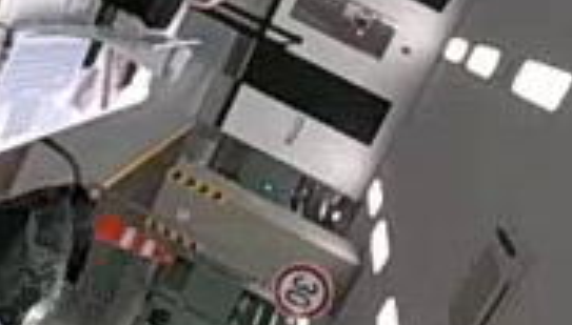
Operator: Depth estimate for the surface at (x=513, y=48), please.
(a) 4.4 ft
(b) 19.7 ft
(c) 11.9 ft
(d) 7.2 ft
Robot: (b) 19.7 ft
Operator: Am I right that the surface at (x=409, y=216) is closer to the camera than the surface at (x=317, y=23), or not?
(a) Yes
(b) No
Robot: (a) Yes
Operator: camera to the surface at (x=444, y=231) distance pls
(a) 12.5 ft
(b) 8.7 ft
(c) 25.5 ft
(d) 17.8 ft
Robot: (d) 17.8 ft
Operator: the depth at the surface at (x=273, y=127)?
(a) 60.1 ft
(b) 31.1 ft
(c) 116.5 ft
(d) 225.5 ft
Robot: (b) 31.1 ft
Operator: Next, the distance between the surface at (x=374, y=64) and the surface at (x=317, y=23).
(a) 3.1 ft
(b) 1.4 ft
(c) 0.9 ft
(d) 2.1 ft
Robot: (a) 3.1 ft
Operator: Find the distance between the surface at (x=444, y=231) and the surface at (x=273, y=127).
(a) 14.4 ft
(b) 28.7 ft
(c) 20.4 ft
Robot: (a) 14.4 ft
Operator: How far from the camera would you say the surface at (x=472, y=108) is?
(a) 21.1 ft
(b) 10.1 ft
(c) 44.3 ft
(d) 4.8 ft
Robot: (a) 21.1 ft
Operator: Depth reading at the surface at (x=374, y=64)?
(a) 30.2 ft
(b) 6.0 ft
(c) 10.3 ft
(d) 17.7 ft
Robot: (a) 30.2 ft
